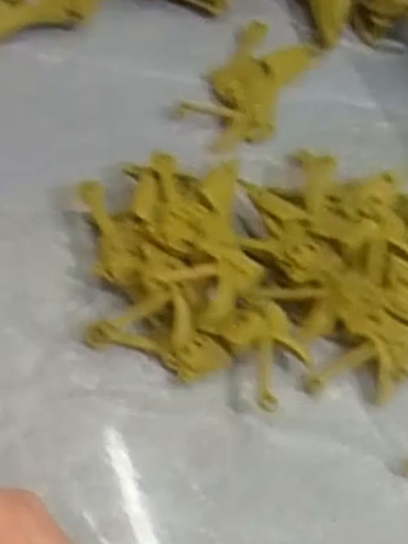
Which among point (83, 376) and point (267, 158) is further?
point (267, 158)

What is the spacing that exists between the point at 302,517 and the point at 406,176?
183 millimetres

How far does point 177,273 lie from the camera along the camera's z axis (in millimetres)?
388

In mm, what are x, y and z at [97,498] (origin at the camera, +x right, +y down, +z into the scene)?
(-43, 93, 350)

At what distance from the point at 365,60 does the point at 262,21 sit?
0.218ft

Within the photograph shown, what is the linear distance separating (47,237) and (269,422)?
0.474 ft

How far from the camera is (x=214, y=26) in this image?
21.04 inches

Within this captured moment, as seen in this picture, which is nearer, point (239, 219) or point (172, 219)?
point (172, 219)

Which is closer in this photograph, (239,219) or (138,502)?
(138,502)

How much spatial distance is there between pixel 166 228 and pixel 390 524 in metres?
0.164

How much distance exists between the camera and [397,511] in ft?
1.199

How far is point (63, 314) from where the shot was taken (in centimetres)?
40.8

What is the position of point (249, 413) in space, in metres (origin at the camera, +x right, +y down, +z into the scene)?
(0.020, 0.063, 0.385)

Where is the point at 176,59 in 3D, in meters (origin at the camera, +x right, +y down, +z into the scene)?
(-0.016, -0.123, 0.517)

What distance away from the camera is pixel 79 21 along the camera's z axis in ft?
1.704

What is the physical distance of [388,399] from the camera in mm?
391

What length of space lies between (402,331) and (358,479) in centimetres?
7.1

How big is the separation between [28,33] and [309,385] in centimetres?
27.2

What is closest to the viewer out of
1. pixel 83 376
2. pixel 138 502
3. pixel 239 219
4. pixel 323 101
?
pixel 138 502

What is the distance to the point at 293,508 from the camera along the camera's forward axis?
362 millimetres

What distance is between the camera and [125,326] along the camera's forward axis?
1.304ft

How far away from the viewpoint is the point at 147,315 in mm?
394

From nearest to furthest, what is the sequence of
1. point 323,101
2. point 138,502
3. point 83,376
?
point 138,502 → point 83,376 → point 323,101
